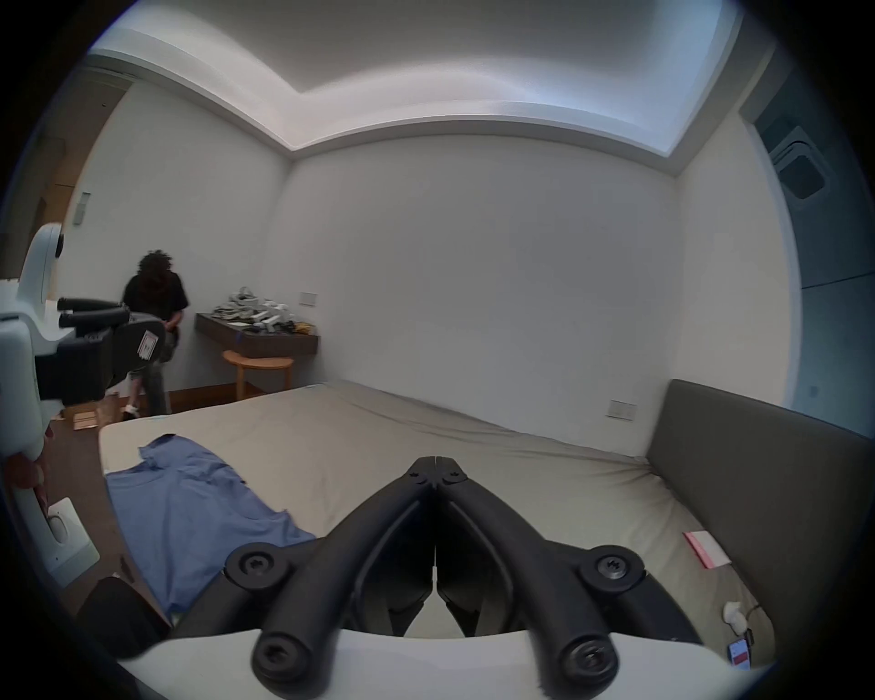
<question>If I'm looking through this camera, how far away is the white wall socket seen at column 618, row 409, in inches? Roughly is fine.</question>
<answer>47 inches</answer>
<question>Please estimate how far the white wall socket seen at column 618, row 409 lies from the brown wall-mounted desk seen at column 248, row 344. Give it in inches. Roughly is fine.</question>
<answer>83 inches</answer>
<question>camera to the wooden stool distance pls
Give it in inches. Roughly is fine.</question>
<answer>44 inches</answer>
